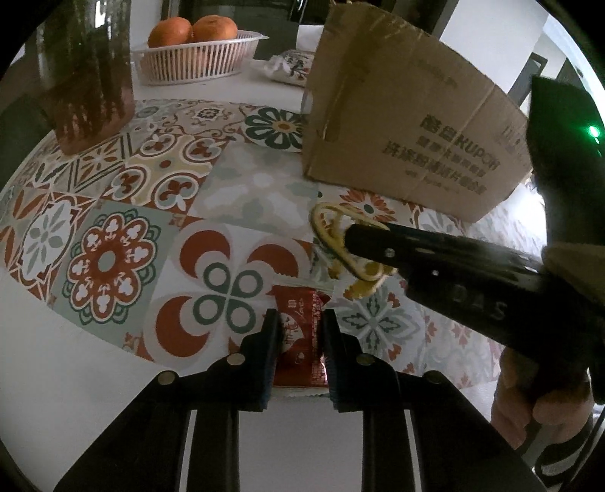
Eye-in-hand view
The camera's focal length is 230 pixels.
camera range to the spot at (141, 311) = 11.2 cm
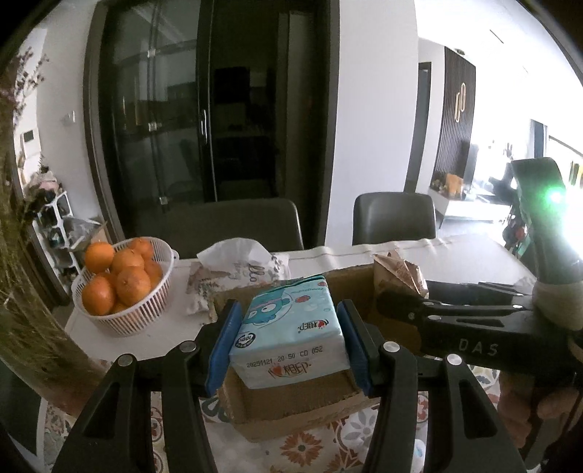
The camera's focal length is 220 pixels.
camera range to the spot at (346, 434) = 21.7 cm
